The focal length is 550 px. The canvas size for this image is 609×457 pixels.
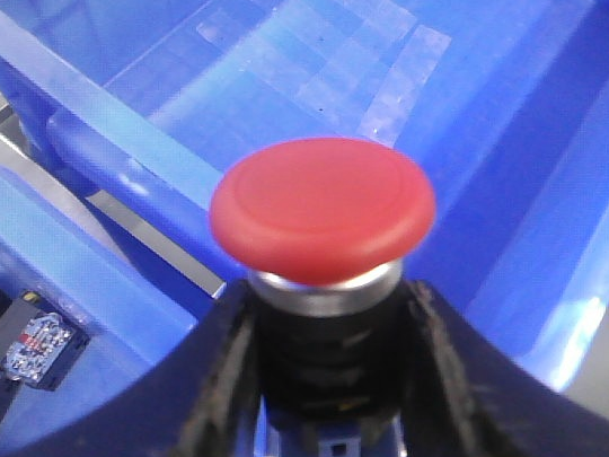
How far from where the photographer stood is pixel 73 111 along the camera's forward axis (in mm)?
213

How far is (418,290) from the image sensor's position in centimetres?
10.9

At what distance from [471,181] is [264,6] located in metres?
0.223

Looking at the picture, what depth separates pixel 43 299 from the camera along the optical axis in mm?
313

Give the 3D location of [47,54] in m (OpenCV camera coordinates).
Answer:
(-0.102, -0.069, 0.223)

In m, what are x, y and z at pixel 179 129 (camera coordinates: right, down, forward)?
(-0.089, -0.071, 0.397)

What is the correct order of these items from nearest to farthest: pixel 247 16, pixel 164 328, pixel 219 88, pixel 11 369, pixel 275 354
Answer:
pixel 275 354 → pixel 164 328 → pixel 11 369 → pixel 219 88 → pixel 247 16

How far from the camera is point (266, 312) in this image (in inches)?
4.05

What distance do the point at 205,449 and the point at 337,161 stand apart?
5.3 centimetres

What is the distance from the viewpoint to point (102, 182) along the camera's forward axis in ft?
0.771

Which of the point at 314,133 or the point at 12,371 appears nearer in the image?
the point at 12,371

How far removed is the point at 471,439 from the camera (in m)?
0.073

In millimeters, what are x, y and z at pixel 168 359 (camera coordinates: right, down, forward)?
(-21, 20, 88)

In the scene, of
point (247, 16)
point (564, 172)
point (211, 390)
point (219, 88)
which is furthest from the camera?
point (247, 16)

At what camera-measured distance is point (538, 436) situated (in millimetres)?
64

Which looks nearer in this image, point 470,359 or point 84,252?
point 470,359

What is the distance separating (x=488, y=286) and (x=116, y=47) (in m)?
0.300

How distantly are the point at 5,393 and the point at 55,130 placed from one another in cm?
15.1

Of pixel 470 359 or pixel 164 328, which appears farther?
pixel 164 328

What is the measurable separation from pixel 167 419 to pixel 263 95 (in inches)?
14.53

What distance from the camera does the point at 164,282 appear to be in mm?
344

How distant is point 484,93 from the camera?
439mm

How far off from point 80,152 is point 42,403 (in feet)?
0.521
